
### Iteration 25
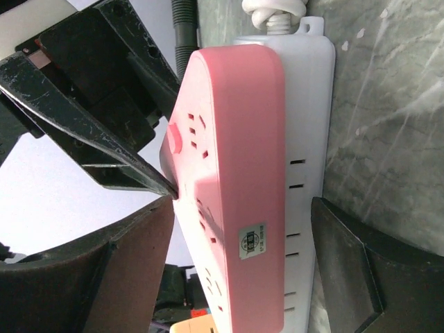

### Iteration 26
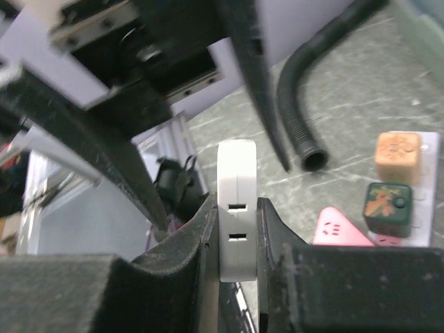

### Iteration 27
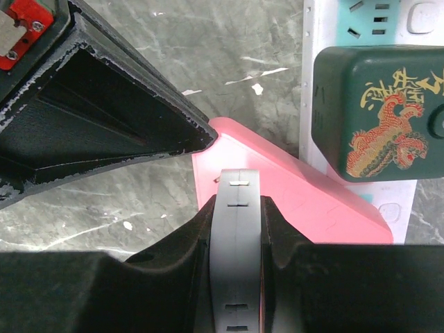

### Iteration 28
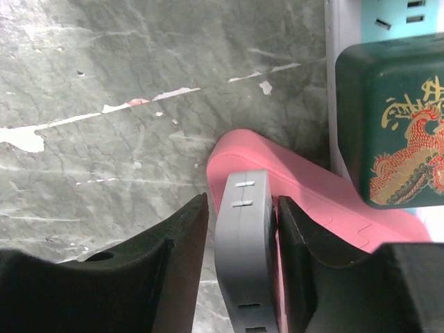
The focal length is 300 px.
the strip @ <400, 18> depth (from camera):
12.9 centimeters
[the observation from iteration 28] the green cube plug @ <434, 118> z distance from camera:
9.6 centimeters
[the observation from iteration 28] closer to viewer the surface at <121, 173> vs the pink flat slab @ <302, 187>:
the pink flat slab @ <302, 187>
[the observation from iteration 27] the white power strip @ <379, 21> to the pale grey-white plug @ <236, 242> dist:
14.1 centimeters
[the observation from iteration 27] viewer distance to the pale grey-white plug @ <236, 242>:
10.4 centimeters
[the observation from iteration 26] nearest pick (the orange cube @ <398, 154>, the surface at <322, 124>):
the orange cube @ <398, 154>
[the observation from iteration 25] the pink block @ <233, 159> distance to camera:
11.4 centimeters
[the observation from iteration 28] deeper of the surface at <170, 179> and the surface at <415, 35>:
the surface at <170, 179>
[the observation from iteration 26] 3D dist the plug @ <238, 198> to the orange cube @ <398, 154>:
36.0 centimeters
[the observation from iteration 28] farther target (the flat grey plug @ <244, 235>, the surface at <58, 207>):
the surface at <58, 207>
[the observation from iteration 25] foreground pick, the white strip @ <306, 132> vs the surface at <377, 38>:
the surface at <377, 38>
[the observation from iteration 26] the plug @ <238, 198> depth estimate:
12.5 centimeters
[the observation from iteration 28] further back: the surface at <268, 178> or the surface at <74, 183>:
the surface at <74, 183>
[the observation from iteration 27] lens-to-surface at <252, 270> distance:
10.0 centimeters
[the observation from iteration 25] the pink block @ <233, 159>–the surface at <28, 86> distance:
14.2 centimeters
